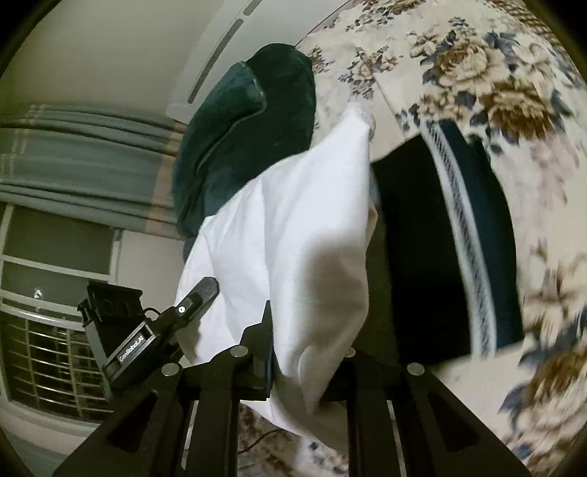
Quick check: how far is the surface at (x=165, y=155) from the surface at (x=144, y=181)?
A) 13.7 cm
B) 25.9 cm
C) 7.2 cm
B
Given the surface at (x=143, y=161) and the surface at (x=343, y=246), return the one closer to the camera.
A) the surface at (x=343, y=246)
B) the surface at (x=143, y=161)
A
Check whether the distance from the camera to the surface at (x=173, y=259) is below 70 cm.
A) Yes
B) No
B
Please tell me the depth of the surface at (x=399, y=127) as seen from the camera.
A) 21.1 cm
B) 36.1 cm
B
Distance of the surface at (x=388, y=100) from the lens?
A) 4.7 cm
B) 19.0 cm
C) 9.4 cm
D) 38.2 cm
D
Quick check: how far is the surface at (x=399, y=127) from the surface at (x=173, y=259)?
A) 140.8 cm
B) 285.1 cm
A
